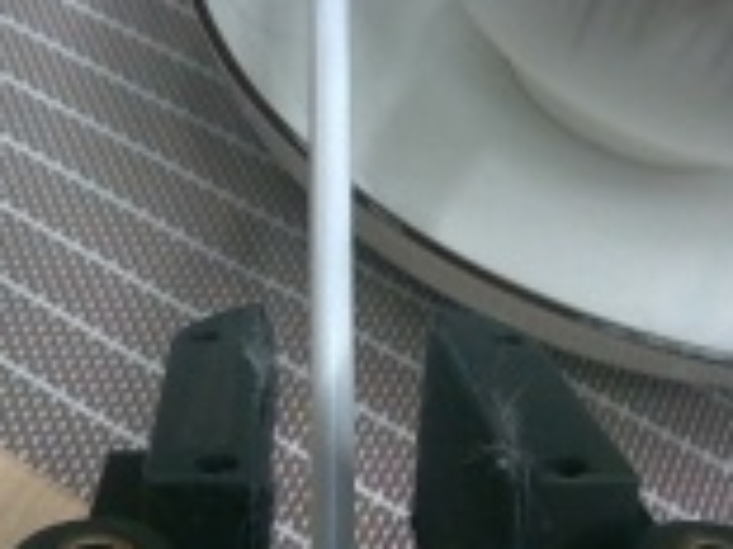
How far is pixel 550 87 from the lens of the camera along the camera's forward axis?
175mm

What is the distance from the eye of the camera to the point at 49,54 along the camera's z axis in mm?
200

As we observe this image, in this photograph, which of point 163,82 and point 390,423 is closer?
point 390,423

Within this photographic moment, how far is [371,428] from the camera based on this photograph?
165 mm

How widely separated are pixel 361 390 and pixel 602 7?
0.068m

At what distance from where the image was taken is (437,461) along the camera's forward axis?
0.316ft

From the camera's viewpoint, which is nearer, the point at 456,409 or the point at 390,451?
the point at 456,409

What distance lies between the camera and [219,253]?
18.0cm

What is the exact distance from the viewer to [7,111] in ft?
0.622

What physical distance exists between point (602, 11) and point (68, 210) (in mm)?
93

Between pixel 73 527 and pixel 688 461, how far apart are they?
0.418ft

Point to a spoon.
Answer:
(328,272)

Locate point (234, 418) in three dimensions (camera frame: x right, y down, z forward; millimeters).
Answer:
(-11, 12, 85)

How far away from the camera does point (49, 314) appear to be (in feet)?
0.541

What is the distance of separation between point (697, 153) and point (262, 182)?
7.4cm

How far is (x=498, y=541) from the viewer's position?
0.263 ft

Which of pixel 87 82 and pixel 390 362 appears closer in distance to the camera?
pixel 390 362

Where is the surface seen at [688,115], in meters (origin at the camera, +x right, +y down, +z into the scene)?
(0.047, -0.023, 0.162)
